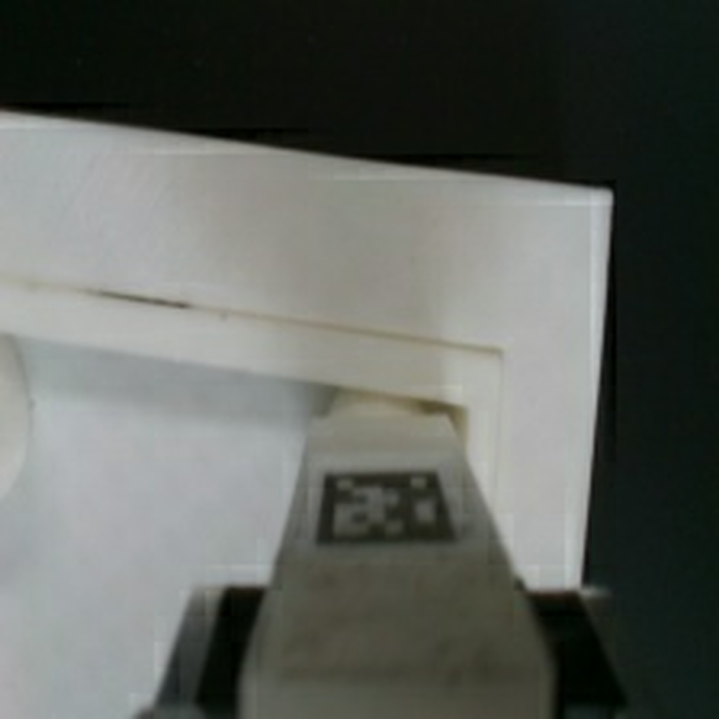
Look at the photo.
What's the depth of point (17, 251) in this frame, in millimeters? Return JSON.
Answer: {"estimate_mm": 113}
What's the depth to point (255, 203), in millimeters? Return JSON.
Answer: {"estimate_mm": 109}
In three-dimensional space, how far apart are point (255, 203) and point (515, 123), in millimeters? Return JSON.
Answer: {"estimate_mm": 68}
